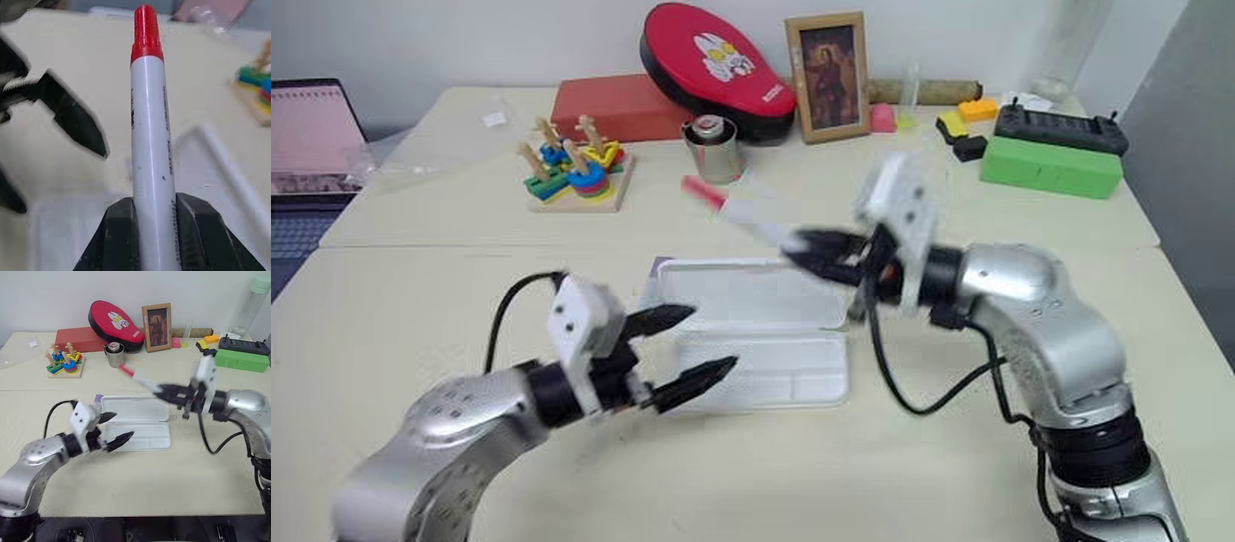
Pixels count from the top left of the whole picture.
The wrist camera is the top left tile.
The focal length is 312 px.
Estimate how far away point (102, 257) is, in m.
0.069
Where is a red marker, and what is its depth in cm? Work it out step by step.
Pixel: (150, 174)
Endpoints: (133, 180), (174, 178)
Size in pixels = √((174 - 133)² + (180 - 178)²) = 41 px
Physical size ≈ 1.3 cm
Depth = focal length · physical size / size in pixels = 312 · 1.3 / 41 = 9.9 cm
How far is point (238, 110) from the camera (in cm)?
47.0
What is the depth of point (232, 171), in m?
0.188
